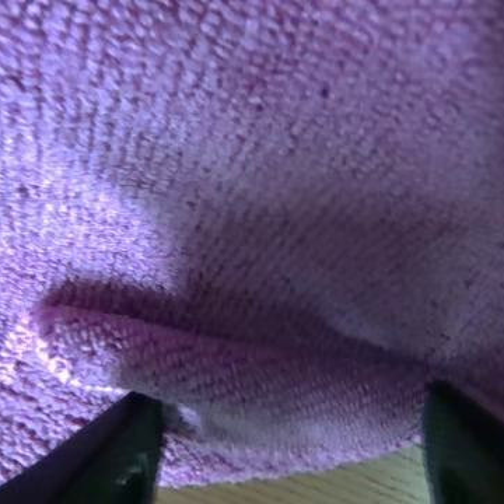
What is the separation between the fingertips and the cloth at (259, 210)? Around 4.7 cm to the cloth at (259, 210).
